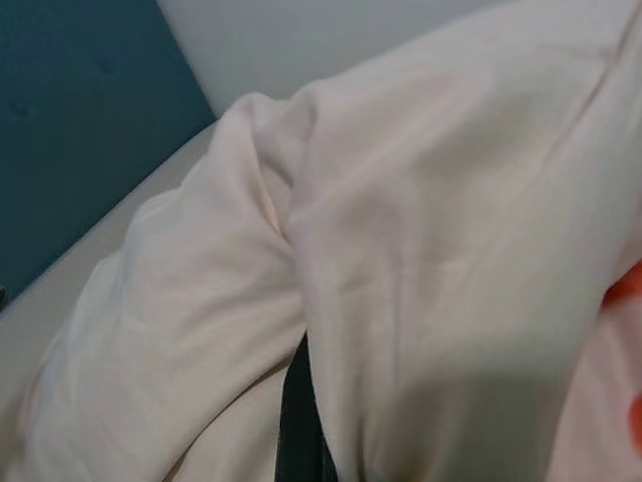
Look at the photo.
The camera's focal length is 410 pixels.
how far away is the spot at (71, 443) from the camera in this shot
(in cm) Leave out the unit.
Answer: 11.4
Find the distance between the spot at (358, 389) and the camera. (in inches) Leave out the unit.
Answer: 2.7
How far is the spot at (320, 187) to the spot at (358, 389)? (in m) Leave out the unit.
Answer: 0.041
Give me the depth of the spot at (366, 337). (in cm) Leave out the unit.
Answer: 7.0
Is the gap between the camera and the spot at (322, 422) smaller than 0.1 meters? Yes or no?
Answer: Yes.
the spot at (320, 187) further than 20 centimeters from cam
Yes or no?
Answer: No.
